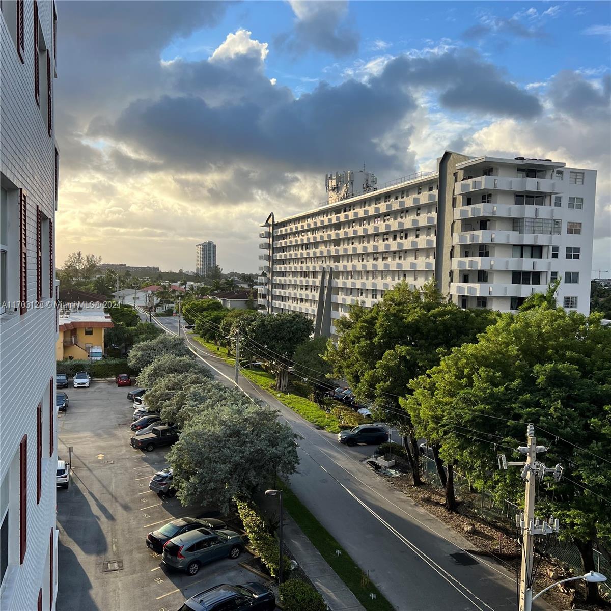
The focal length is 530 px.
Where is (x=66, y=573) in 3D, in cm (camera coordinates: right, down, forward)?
(-851, 953, 1883)

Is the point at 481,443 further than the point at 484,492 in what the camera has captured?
No

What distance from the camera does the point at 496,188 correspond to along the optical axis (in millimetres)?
42281

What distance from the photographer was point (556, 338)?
1969 centimetres

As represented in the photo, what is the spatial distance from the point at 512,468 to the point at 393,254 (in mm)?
41551

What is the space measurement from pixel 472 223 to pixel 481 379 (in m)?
28.5

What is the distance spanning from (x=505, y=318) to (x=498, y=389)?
14.6ft

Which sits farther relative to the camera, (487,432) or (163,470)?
(163,470)

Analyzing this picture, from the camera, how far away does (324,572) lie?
64.7 feet

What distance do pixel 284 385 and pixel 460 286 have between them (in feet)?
64.6

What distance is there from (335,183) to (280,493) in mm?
62208

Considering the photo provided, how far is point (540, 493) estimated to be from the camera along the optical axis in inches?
661

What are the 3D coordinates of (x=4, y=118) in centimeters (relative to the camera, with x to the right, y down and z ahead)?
(-330, -206, 581)

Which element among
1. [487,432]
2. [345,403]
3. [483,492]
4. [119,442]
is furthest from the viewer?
[345,403]

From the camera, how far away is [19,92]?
6879mm

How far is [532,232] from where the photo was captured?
141 feet

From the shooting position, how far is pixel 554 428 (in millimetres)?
16391

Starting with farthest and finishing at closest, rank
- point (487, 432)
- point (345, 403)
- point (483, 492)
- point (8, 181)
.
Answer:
point (345, 403)
point (483, 492)
point (487, 432)
point (8, 181)

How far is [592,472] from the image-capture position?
15.2 m

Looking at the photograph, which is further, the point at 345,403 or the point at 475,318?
the point at 345,403

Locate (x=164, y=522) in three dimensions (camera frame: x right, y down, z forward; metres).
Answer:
(-6.13, 9.45, 23.02)

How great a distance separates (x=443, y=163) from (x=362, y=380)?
2669 cm

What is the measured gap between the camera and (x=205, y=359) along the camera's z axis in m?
65.7
